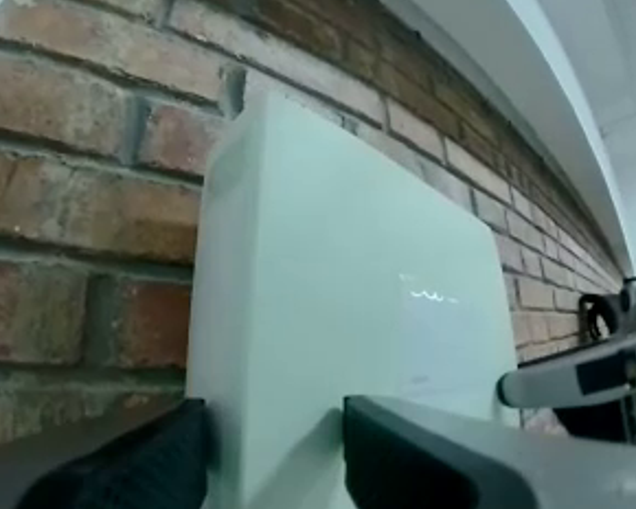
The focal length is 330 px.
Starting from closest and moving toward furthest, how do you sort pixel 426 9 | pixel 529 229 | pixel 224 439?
pixel 224 439
pixel 426 9
pixel 529 229

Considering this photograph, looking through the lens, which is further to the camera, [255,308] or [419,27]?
[419,27]

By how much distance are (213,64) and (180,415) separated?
0.232 metres

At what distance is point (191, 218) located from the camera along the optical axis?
18.3 centimetres

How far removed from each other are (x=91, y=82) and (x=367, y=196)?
0.572 feet

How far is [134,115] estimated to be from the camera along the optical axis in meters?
0.170

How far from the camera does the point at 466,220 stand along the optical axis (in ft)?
0.600

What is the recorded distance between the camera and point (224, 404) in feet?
0.307

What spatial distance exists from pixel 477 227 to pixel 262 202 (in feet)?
0.475

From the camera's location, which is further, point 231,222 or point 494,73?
point 494,73

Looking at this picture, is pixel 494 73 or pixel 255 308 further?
pixel 494 73

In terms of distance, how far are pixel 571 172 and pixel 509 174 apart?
1.357 feet

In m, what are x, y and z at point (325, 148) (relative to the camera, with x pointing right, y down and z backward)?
(0.003, -0.040, -0.122)

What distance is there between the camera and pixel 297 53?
0.275 metres

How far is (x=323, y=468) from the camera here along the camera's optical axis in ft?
0.326

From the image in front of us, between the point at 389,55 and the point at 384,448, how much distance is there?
43.7 centimetres

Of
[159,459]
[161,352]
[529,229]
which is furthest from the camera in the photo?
[529,229]

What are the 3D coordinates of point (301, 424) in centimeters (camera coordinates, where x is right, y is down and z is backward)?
(-0.4, 5.3, -9.8)

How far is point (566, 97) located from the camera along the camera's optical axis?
0.518 metres

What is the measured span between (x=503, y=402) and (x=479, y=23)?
1.529ft

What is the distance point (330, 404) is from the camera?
0.105 meters

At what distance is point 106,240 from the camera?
149 mm

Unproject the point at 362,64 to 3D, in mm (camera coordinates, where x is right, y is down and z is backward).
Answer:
(55, -212, -341)
